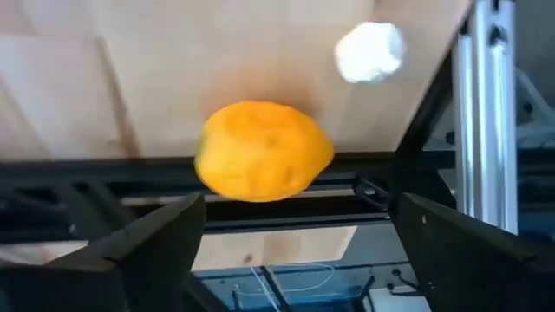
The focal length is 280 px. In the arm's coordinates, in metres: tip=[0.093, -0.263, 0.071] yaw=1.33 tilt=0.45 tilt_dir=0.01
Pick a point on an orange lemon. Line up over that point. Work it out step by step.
Orange lemon: at (263, 163)
Going straight down, the gripper lands at: (287, 129)
Gap right in the picture ~ -0.013 m
Gap up in the picture ~ -0.009 m
Picture right, in the arm's axes = (cos(yaw), sin(yaw)) = (cos(1.33), sin(1.33)) = (0.238, 0.971)
Picture up, in the arm's axes = (-sin(yaw), cos(yaw)) = (-0.971, 0.238)
Move = gap right * picture right + gap up * picture up = -0.013 * (0.238, 0.971) + (-0.009) * (-0.971, 0.238) = (0.006, -0.015) m
New position = tip + move = (0.093, -0.263) + (0.006, -0.015) = (0.099, -0.278) m
Length of the move = sqrt(0.006**2 + (-0.015)**2) = 0.016 m
Already lined up (within 0.02 m)? 0.016 < 0.02, so yes
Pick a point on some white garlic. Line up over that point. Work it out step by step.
White garlic: at (370, 52)
Going straight down, the gripper lands at: (287, 129)
Gap right in the picture ~ 0.043 m
Gap up in the picture ~ 0.031 m
Picture right, in the arm's axes = (cos(yaw), sin(yaw)) = (cos(1.33), sin(1.33)) = (0.238, 0.971)
Picture up, in the arm's axes = (-sin(yaw), cos(yaw)) = (-0.971, 0.238)
Move = gap right * picture right + gap up * picture up = 0.043 * (0.238, 0.971) + 0.031 * (-0.971, 0.238) = (-0.020, 0.049) m
New position = tip + move = (0.093, -0.263) + (-0.020, 0.049) = (0.073, -0.214) m
Length of the move = sqrt((-0.020)**2 + 0.049**2) = 0.053 m
Already lined up (within 0.02 m)? 0.053 >= 0.02, so no
